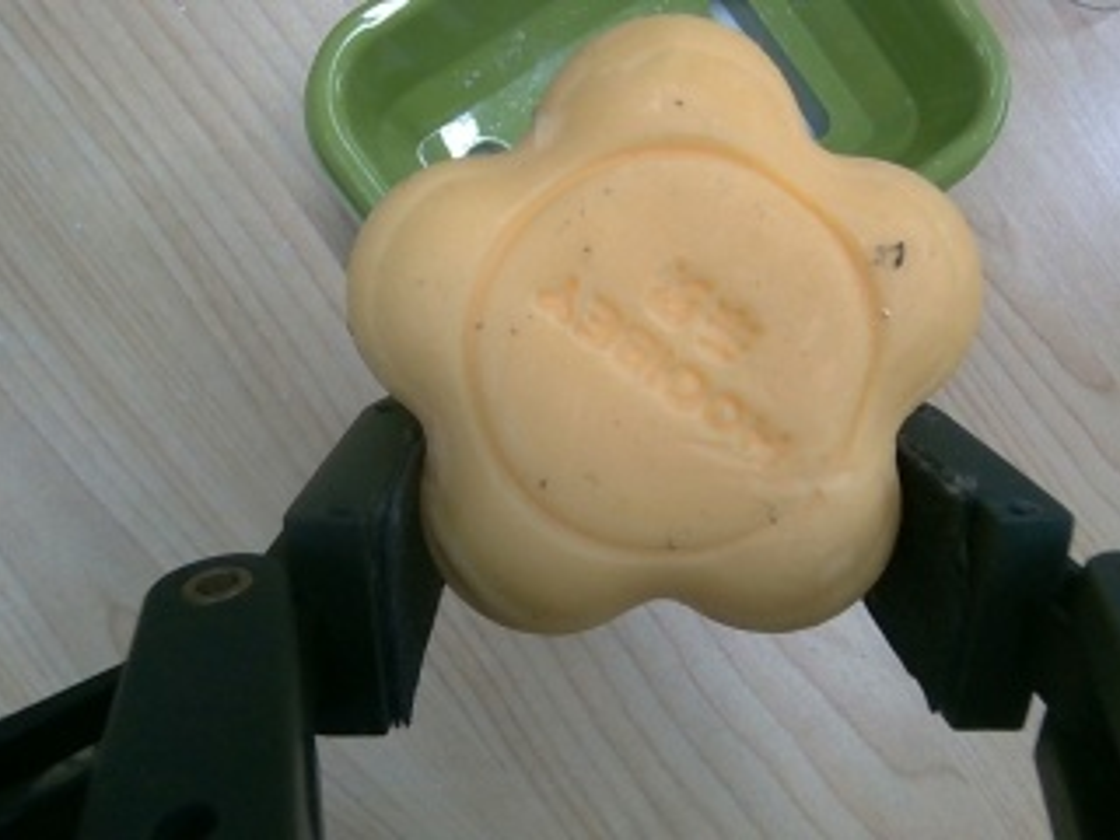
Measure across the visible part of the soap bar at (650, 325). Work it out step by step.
Real size ≈ 5.5 cm
Edge pixels: (517, 145), (855, 601)
Size in the image = √((855 - 517)² + (601 - 145)²) = 568 px
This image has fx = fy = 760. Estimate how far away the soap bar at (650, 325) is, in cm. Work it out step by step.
Distance = focal length · real size / size in the image = 760 · 5.5 / 568 = 7.4 cm
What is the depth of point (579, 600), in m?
0.07
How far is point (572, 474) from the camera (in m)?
0.07
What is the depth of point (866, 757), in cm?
18.0
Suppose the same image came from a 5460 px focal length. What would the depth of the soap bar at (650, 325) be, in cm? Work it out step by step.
Distance = focal length · real size / size in the image = 5460 · 5.5 / 568 = 52.9 cm
